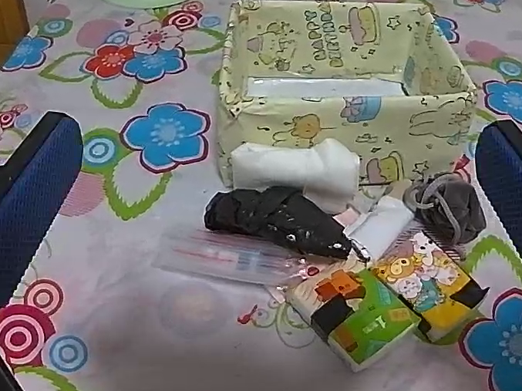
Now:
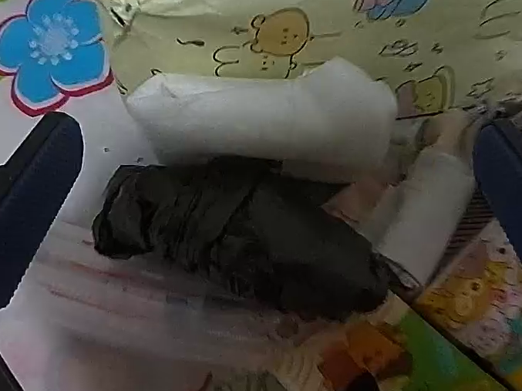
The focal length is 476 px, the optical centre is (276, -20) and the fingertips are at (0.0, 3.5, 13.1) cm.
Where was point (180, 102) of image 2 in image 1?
[257, 155]
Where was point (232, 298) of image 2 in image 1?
[274, 251]
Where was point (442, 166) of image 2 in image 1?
[391, 205]
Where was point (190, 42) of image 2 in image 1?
[262, 128]
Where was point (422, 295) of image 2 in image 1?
[374, 264]
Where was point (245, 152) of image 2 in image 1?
[285, 183]
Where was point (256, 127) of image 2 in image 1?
[291, 170]
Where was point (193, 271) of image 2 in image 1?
[257, 233]
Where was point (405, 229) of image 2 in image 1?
[367, 232]
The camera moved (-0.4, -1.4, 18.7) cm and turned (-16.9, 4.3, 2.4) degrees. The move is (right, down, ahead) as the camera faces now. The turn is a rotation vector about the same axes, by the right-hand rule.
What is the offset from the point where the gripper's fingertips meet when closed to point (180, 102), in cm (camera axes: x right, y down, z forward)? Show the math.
Same point in image 1: (257, 155)
Lens distortion: too large to triangulate
Depth by eye: about 15.3 cm
Right of the camera: about -3.2 cm
Down from the camera: about 4.1 cm
Offset = (right, down, depth) - fingertips = (-3.2, 4.1, 15.3) - (0.0, 3.5, 13.1) = (-3.2, 0.6, 2.2) cm
Is that point where the fingertips would close? no
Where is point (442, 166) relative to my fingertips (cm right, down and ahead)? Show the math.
Same point in image 1: (391, 205)
Lens distortion: too large to triangulate
Depth by eye: about 18.3 cm
Right of the camera: about 7.1 cm
Down from the camera: about 8.0 cm
Offset = (right, down, depth) - fingertips = (7.1, 8.0, 18.3) - (0.0, 3.5, 13.1) = (7.1, 4.5, 5.2) cm
Is that point where the fingertips would close? no
